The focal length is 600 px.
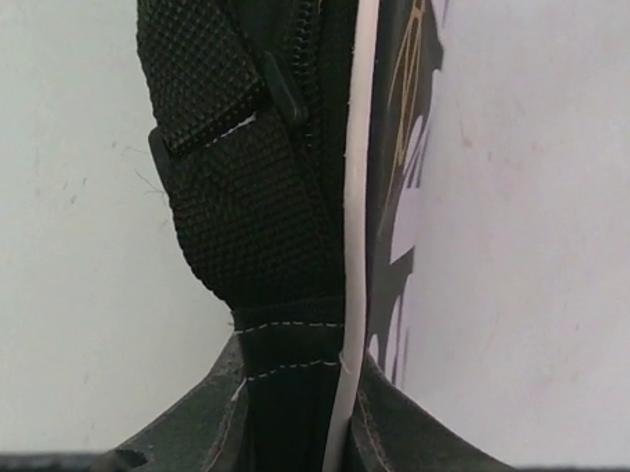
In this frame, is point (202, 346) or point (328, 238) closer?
point (328, 238)

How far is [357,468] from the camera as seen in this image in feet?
0.255

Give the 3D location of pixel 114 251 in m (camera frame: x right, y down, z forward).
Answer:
(-0.084, 0.007, 0.249)

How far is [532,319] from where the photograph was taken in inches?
15.56

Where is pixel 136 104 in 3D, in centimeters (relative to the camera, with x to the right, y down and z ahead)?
(-7.3, -5.4, 24.7)

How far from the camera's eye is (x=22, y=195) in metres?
0.228

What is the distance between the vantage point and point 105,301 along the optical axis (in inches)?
9.79

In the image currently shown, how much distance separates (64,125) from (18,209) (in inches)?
1.46

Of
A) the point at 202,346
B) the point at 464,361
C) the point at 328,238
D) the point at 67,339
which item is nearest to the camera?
the point at 328,238

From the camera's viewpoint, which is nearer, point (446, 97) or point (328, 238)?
point (328, 238)

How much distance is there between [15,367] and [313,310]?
19.0 cm

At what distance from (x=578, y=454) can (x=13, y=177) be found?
427 millimetres

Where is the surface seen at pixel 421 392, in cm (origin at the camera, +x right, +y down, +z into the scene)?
(6.3, 9.3, 35.1)

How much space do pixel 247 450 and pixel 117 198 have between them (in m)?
0.182

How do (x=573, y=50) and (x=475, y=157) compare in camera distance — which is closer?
(x=475, y=157)

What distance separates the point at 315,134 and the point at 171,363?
20.2 cm

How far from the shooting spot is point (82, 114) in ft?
0.775

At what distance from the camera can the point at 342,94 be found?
0.091 m

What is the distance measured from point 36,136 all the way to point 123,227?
48mm

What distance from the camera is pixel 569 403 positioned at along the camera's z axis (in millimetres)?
430

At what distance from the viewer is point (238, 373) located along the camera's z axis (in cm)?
10.6

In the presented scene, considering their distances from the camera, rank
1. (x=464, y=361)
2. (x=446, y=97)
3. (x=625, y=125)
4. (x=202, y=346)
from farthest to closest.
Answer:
(x=625, y=125)
(x=464, y=361)
(x=446, y=97)
(x=202, y=346)

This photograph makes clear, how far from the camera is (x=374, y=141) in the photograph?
0.094 m
